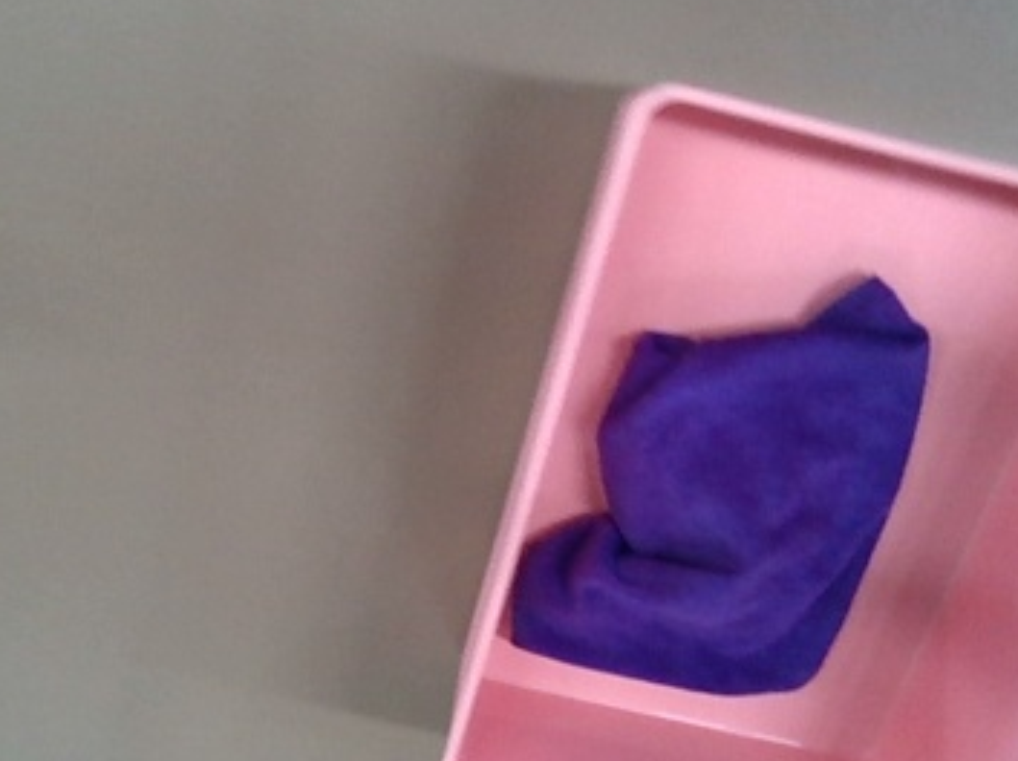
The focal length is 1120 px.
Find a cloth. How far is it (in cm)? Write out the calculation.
Location: (751, 445)
Edges: (603, 423), (877, 536)
Size in pixels = sqrt((877 - 603)**2 + (536 - 423)**2) = 296 px
Real size ~ 13.8 cm
Distance = focal length * real size / size in pixels = 1120 * 13.8 / 296 = 52.2 cm
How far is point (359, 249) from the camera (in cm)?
50.0
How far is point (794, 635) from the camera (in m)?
0.53
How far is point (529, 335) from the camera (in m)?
0.51
